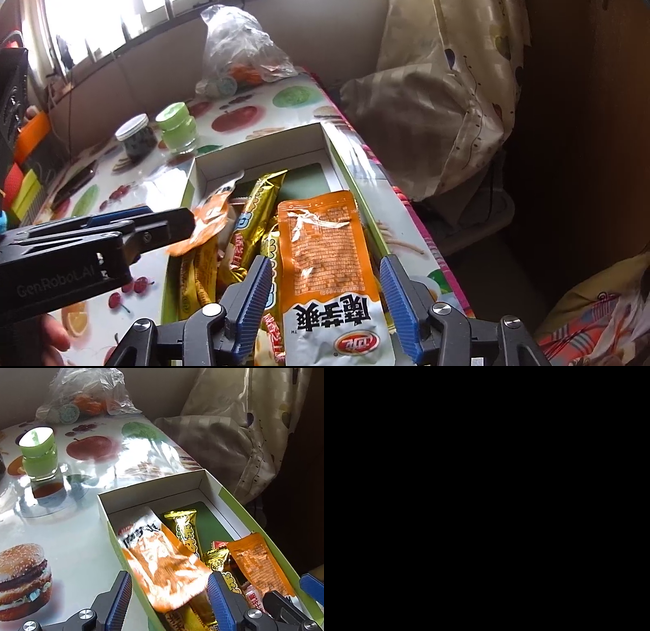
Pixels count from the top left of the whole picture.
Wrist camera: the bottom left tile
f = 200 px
sensor-to-blurred orange-and-white packet seen at (163, 564) distance (cm):
15
far object the curtain seen at (249, 408) vs the green-lidded jar seen at (39, 453):
curtain
shallower of pixel (282, 604) and pixel (215, 429):
pixel (282, 604)
pixel (14, 434) z-depth (cm):
34
pixel (315, 409) distance from viewpoint (cm):
53
pixel (297, 603) depth from viewpoint (cm):
14
distance from camera to pixel (232, 470) (cm):
56
